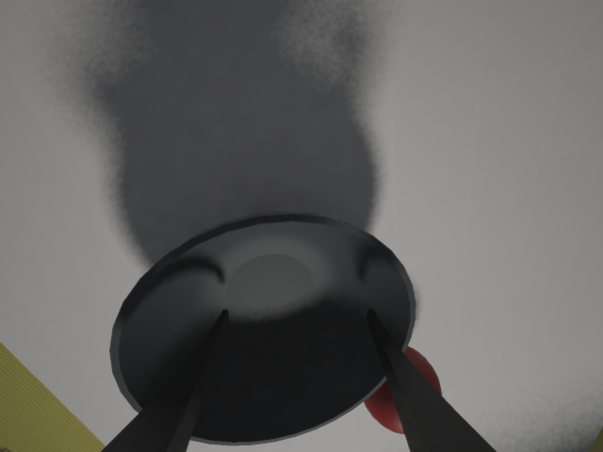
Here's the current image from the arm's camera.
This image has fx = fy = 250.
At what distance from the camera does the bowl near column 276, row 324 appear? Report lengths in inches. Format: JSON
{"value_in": 6.7}
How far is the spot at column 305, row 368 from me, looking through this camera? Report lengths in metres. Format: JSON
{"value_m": 0.168}
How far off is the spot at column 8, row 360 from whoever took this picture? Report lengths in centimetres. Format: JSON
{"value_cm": 96.5}
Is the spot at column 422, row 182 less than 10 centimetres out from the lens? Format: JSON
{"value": false}
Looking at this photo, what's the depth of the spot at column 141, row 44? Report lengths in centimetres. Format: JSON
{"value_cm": 10.4}
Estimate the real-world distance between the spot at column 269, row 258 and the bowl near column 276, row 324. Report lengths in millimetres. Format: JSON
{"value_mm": 52}
